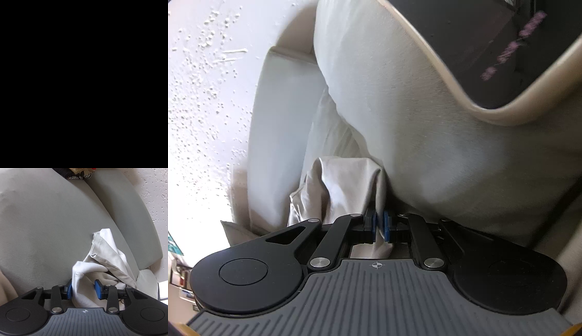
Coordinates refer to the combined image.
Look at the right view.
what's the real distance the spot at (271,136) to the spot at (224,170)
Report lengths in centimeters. 44.3 centimeters
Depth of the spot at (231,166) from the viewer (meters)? 0.746 meters
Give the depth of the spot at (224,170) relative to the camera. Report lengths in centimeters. 73.8 centimeters
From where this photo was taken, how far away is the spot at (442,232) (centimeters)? 8.2 centimeters
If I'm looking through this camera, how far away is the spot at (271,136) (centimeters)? 60.4 centimeters
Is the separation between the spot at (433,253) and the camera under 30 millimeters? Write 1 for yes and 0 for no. 0
